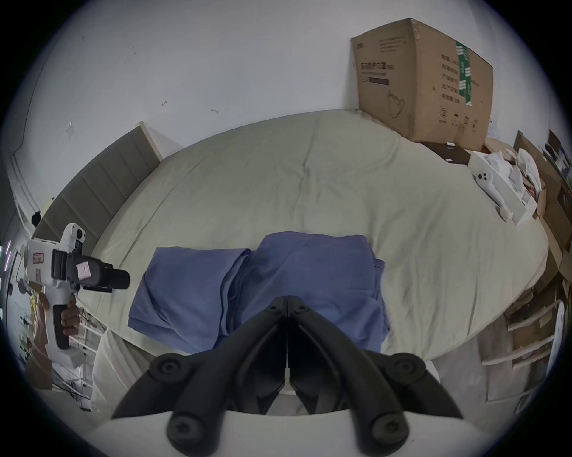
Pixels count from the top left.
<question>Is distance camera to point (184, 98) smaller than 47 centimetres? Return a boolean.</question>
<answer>False</answer>
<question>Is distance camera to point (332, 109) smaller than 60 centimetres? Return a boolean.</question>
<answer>False</answer>
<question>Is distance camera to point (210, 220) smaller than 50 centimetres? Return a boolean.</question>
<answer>True</answer>
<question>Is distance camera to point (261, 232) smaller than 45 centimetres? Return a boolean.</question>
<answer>True</answer>
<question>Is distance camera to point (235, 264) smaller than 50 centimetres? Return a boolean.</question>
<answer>True</answer>
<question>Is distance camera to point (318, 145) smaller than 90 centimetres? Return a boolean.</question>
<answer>True</answer>
